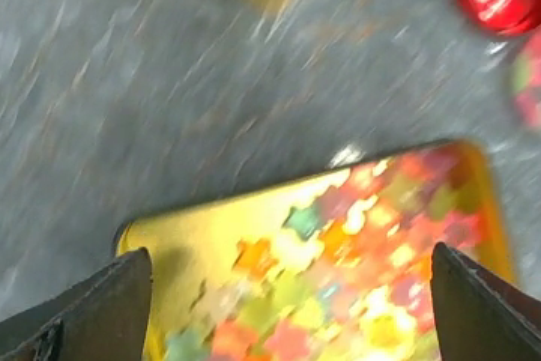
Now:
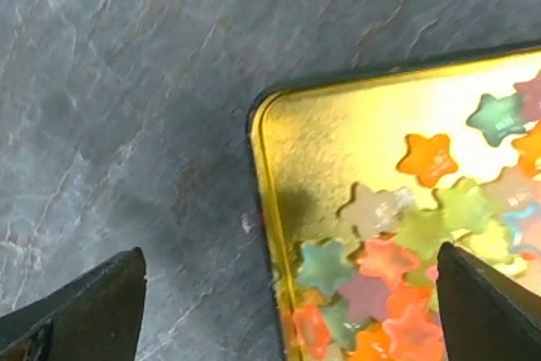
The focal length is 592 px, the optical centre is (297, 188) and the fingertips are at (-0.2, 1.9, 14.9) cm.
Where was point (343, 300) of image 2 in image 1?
out of view
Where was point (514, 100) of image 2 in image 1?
[312, 209]
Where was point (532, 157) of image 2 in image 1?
[332, 248]
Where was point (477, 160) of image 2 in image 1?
[292, 255]
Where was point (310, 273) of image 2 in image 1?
[173, 358]
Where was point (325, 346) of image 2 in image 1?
out of view
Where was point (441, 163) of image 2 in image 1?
[265, 260]
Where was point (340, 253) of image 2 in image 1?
[196, 338]
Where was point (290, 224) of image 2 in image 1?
[156, 319]
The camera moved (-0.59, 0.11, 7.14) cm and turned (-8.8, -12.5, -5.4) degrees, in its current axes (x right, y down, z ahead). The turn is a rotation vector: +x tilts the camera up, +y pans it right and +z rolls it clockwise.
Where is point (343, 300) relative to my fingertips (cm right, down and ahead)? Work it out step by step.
In image 1: out of view, so can't triangulate
Depth by eye ≈ 22.4 cm
Right of the camera = (x - centre x) · depth / focal length = (343 - 297) · 22.4 / 592 = 1.7 cm
Down from the camera = (y - centre y) · depth / focal length = (300 - 188) · 22.4 / 592 = 4.2 cm
Offset = (right, down, depth) - fingertips = (1.7, 4.2, 22.4) - (-0.2, 1.9, 14.9) = (1.9, 2.3, 7.5) cm
Is that point where the fingertips would close? no
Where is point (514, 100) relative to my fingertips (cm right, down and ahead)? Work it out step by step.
In image 1: (312, 209)
Lens distortion: small
Without the rotation = (312, 209) rotated by (8.8, 12.5, 5.4) degrees = (447, 124)
Shift in x = 447 - 514 = -67 px
Pixels from centre = 447 - 297 = 150 px
Depth = (focal length · move right - pixels from centre · move ahead) / shift = (592 · (-0.59) - 150 · 7.14) / (-67) = (-349.28 - 1071) / (-67) = -1420.28 / (-67) = 21.2 cm
Right of the camera = (x - centre x) · depth / focal length = (514 - 297) · 21.2 / 592 = 7.8 cm
Down from the camera = (y - centre y) · depth / focal length = (100 - 188) · 21.2 / 592 = -3.2 cm
Offset = (right, down, depth) - fingertips = (7.8, -3.2, 21.2) - (-0.2, 1.9, 14.9) = (8.0, -5.1, 6.3) cm
Is that point where the fingertips would close? no
